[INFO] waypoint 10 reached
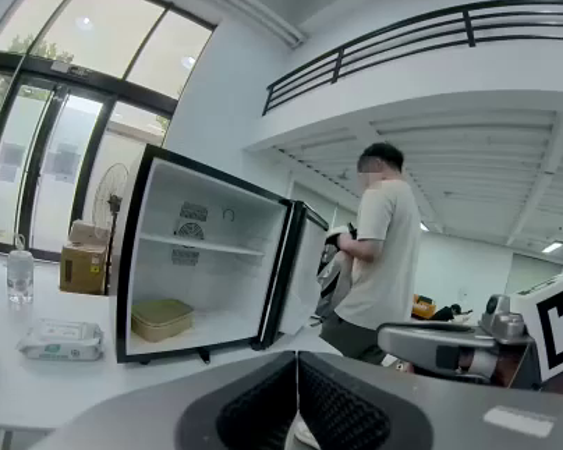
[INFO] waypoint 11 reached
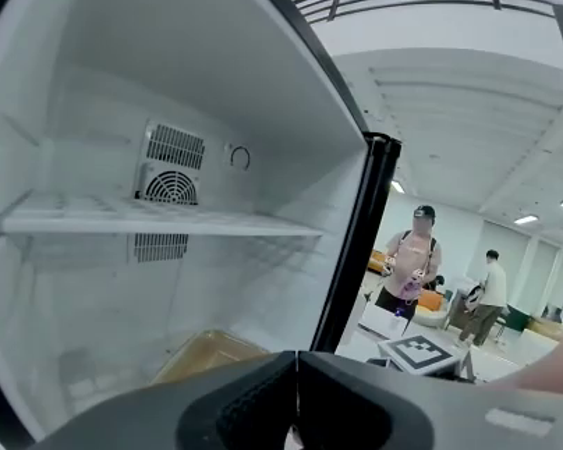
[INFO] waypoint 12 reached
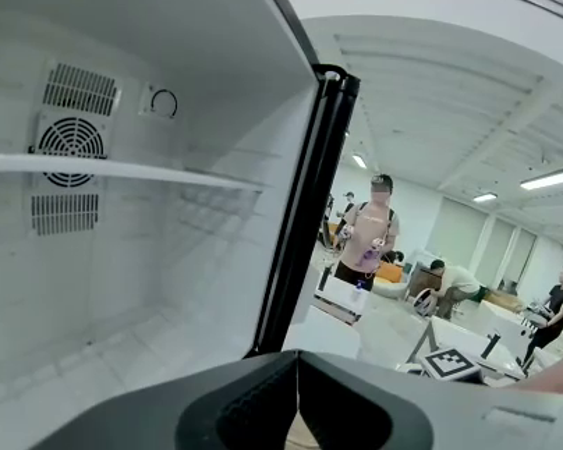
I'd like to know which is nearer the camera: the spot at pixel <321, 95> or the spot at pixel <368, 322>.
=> I'd say the spot at pixel <321, 95>.
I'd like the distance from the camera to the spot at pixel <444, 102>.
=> Depth: 1.93 m.
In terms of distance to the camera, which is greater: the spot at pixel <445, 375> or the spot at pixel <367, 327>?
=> The spot at pixel <367, 327>, I'd say.
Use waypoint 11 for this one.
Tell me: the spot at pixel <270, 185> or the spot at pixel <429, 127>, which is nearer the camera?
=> It's the spot at pixel <270, 185>.
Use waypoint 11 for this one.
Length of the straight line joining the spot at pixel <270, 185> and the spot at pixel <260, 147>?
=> The distance is about 0.08 m.
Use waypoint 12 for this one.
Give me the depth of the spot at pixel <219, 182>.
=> Depth: 0.21 m.
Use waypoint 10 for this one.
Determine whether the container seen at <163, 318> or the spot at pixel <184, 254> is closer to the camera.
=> The container seen at <163, 318> is closer to the camera.
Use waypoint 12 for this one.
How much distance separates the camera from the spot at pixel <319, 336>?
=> Roughly 0.48 m from the viewpoint.
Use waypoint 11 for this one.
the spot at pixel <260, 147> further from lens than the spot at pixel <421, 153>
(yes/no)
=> No.
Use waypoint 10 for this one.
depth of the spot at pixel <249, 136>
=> Maybe 3.36 m.
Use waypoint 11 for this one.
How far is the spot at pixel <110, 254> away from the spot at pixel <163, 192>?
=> Just about 0.11 m.
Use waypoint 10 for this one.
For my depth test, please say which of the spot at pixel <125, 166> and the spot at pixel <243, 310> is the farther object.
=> The spot at pixel <125, 166> lies farther out.
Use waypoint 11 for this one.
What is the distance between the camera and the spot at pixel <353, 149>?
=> Depth: 0.32 m.
